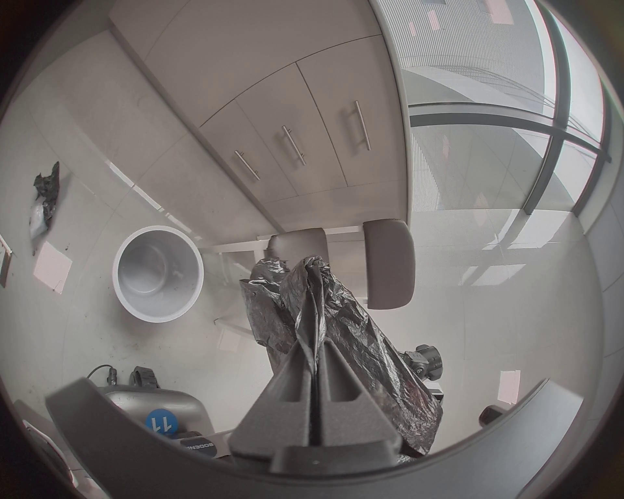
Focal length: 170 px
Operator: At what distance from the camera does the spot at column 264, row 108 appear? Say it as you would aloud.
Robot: forty centimetres
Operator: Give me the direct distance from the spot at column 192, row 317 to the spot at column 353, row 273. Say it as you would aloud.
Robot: one hundred eight centimetres
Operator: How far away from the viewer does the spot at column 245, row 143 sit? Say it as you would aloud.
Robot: fifty-three centimetres
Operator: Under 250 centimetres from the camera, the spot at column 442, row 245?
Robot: yes
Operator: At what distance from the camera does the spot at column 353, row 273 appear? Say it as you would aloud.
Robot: one hundred twenty-eight centimetres
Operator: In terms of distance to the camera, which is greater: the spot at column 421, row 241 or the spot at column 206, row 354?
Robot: the spot at column 421, row 241
